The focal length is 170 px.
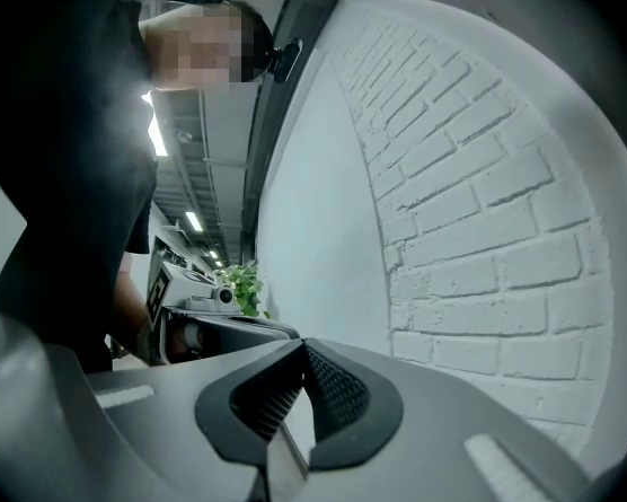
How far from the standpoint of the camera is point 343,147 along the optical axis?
0.598m

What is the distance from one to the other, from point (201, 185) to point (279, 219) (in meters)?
2.259

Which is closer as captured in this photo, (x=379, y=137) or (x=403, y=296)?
(x=403, y=296)

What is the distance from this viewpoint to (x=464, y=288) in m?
0.227

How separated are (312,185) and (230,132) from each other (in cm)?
165.4

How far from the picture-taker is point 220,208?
3.069 metres

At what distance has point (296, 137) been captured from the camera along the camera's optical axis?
121.8cm

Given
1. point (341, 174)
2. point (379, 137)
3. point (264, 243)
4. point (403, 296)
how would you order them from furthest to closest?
1. point (264, 243)
2. point (341, 174)
3. point (379, 137)
4. point (403, 296)

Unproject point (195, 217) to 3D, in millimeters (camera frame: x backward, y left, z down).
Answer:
(-3366, 2653, -790)

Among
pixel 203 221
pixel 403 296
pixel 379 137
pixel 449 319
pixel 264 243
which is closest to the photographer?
pixel 449 319

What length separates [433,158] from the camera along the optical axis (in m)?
0.285

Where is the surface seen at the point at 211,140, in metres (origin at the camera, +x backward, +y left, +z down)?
(-1.695, 1.229, -1.362)

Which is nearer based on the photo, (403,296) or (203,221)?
(403,296)

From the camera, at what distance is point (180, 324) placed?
0.467 ft

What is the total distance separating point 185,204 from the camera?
10.197ft

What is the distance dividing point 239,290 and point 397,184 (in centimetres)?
137.5

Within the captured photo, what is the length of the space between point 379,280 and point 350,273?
0.410 feet

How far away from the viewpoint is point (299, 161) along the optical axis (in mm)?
1085

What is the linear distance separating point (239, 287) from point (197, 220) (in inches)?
124.01

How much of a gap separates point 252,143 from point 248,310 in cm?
206.4

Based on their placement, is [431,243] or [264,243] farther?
[264,243]

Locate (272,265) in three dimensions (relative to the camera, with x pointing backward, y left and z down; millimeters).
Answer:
(-1626, 401, 142)

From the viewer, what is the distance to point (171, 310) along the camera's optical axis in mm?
143
